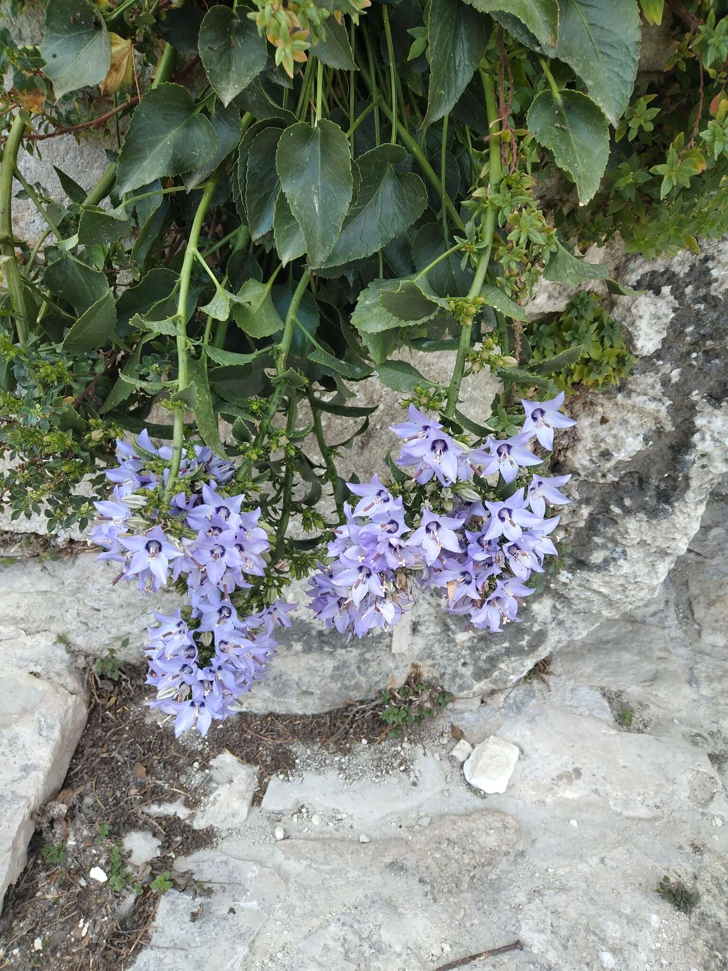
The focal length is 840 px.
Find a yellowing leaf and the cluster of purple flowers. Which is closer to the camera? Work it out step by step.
Yellowing leaf: at (118, 65), depth: about 53.4 cm
Cluster of purple flowers: at (206, 570), depth: about 48.0 cm
Depths: 48.0 < 53.4
Closer: cluster of purple flowers
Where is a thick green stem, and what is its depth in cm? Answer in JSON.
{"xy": [486, 238], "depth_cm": 47.9}
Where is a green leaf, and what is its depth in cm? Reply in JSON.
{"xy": [316, 183], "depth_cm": 48.6}
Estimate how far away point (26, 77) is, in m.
0.543
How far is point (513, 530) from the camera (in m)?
0.474
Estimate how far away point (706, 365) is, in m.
0.756
